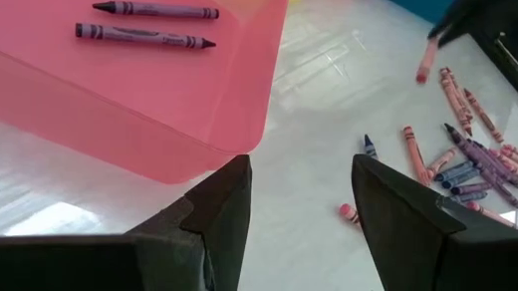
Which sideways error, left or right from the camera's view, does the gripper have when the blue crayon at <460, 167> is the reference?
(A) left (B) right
(A) left
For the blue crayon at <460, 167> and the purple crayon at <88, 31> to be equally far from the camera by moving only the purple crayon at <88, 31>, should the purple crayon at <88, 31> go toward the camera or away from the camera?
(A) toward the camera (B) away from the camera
(B) away from the camera
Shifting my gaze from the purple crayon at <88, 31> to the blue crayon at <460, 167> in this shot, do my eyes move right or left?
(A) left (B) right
(B) right
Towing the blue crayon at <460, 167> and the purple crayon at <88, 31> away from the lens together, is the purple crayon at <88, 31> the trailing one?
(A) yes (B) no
(A) yes
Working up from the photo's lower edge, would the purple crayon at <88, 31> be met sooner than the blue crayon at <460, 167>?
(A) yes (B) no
(B) no
